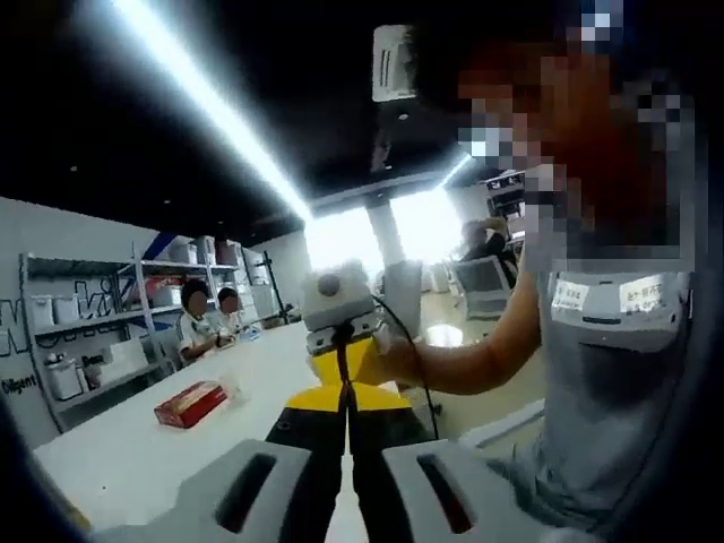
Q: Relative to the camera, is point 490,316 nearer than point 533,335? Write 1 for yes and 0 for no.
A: 0
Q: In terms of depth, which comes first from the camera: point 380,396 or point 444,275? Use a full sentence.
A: Between point 380,396 and point 444,275, the lens is nearest to point 380,396.
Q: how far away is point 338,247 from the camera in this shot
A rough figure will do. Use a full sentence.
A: The estimated depth of point 338,247 from the camera is 4.8 meters.
